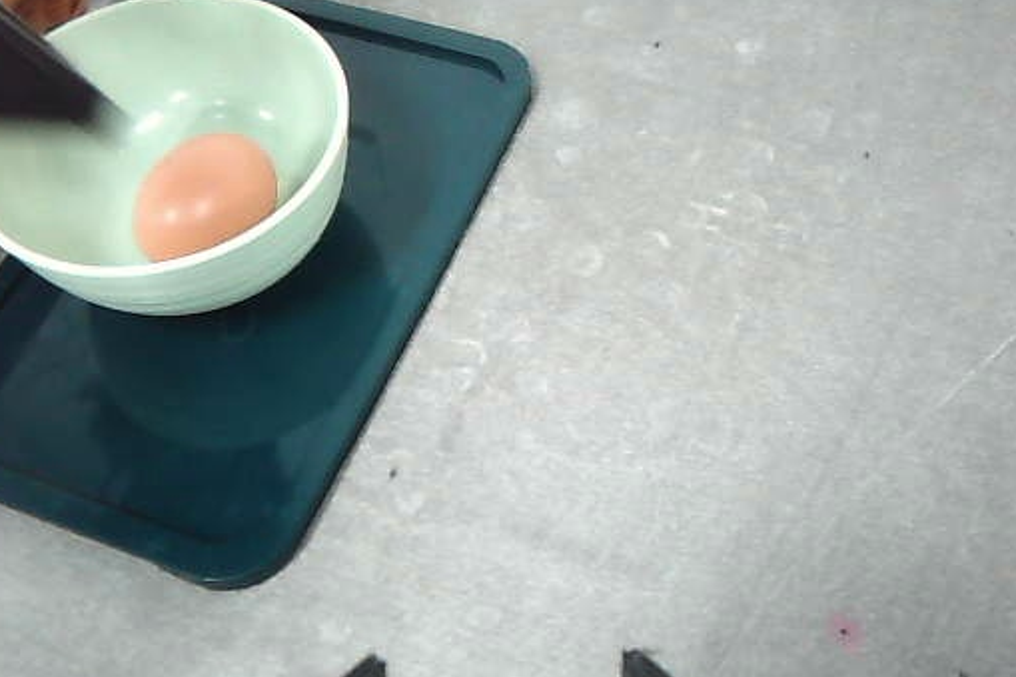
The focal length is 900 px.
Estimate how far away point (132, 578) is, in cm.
30.6
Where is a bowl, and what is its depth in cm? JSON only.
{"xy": [196, 60], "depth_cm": 33.0}
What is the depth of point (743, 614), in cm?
29.4
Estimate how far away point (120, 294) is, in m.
0.28
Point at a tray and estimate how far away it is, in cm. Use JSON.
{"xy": [184, 440], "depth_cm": 32.4}
